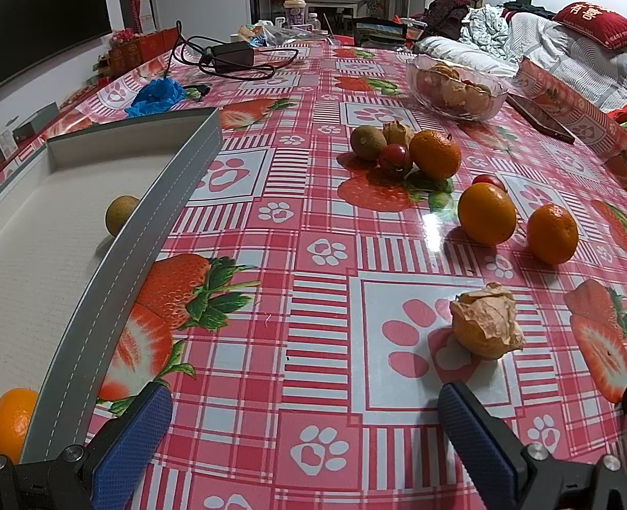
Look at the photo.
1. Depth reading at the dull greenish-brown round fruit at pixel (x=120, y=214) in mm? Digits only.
145
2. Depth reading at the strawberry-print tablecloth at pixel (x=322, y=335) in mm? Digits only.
126
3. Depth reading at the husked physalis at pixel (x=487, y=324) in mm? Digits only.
104
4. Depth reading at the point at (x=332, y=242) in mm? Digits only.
163
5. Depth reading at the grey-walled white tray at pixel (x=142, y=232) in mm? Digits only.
137
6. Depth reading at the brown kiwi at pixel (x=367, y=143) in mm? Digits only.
209
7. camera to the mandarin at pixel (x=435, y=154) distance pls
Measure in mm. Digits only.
189
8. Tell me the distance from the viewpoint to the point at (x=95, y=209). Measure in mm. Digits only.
188
